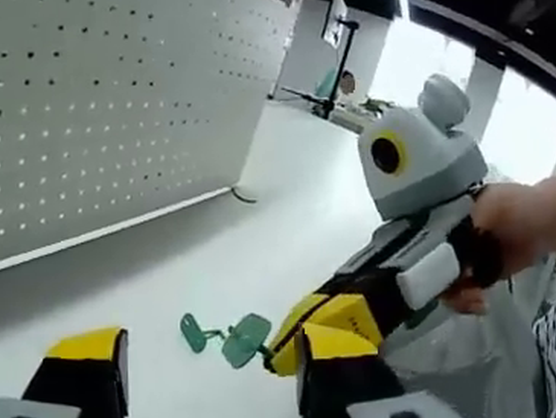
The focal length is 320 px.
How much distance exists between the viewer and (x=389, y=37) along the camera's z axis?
15.680ft

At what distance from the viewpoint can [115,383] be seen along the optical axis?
0.072 metres

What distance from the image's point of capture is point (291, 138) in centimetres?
123.6

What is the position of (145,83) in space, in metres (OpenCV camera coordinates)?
(-0.146, -0.142, 0.321)

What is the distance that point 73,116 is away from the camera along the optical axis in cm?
26.0

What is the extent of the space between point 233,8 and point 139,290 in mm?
386

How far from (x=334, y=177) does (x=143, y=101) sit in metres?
0.715

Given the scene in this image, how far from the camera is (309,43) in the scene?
4916 millimetres

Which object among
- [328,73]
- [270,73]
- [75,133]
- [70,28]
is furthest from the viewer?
[328,73]

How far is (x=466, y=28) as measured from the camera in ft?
12.969

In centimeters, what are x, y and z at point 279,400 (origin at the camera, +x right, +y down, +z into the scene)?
(1.1, 18.9, 28.0)

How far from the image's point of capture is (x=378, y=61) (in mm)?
4922

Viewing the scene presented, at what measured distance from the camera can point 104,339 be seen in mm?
87

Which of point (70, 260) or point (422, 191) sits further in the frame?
point (70, 260)

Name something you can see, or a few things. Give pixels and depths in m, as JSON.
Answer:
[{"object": "white perforated mounting plate", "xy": [25, 87], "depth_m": 0.197}]

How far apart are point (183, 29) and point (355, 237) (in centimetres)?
50.7

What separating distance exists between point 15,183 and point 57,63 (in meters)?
0.125

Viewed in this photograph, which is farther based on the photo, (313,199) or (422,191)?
(313,199)
